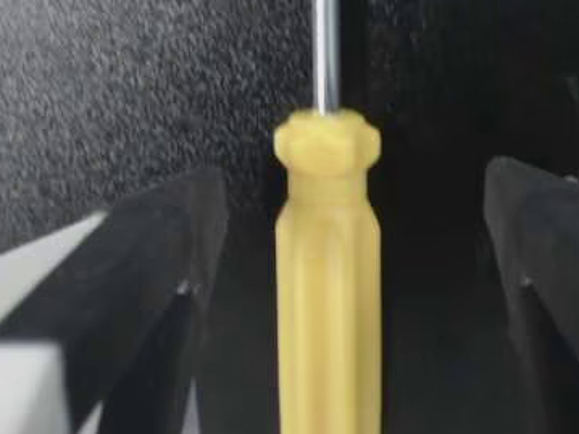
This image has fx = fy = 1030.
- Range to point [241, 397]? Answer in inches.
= 7.1
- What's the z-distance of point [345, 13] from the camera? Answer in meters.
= 0.159
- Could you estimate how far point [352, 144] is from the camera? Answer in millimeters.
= 151
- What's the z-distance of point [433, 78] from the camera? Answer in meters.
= 0.160
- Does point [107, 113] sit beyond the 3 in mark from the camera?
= yes
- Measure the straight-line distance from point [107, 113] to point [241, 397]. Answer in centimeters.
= 5.4
